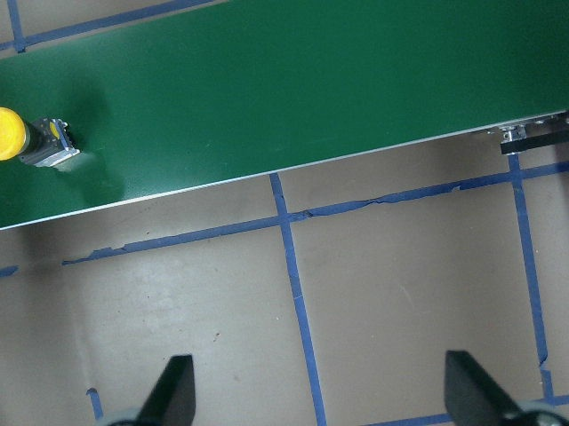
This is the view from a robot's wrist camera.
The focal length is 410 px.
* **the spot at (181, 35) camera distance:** 0.36 m
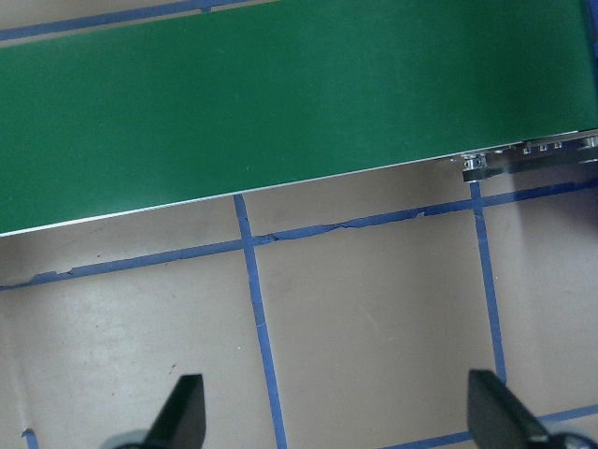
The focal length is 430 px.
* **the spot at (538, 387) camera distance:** 0.46 m
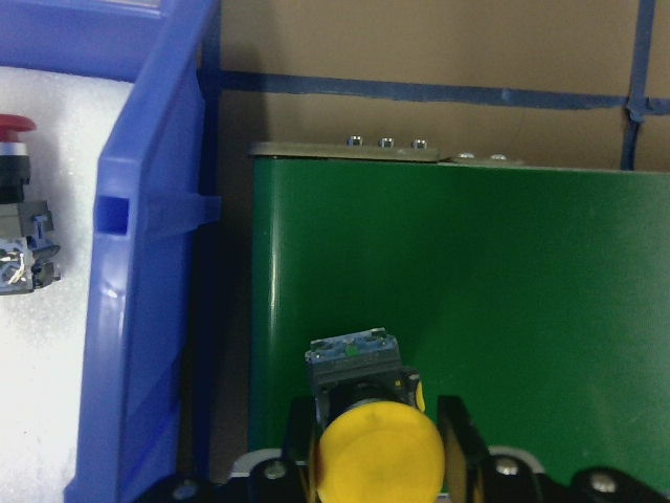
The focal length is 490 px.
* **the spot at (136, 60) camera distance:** 0.23 m
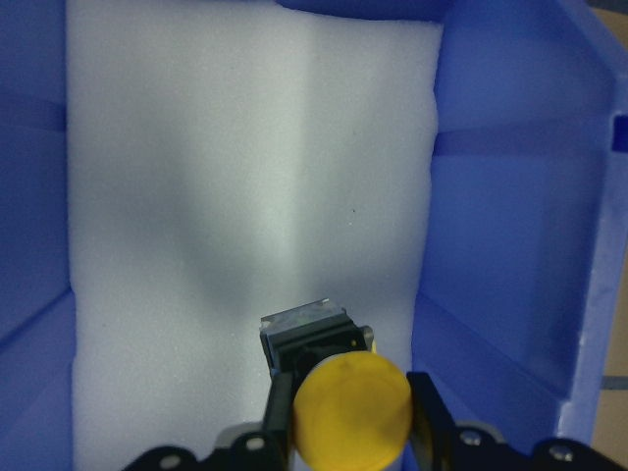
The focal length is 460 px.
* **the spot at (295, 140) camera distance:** 0.22 m
